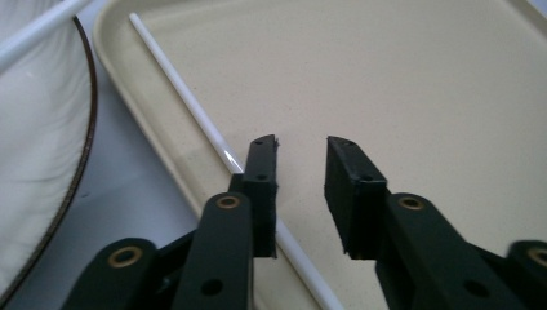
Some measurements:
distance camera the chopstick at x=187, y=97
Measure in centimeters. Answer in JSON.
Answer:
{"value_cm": 12.4}
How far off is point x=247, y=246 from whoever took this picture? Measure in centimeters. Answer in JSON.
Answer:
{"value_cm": 5.7}
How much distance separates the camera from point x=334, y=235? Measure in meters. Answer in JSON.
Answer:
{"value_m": 0.124}
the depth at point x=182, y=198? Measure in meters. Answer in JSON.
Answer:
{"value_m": 0.112}
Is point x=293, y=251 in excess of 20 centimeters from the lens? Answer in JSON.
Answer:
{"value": false}
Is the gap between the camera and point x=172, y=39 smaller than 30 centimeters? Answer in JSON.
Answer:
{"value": true}
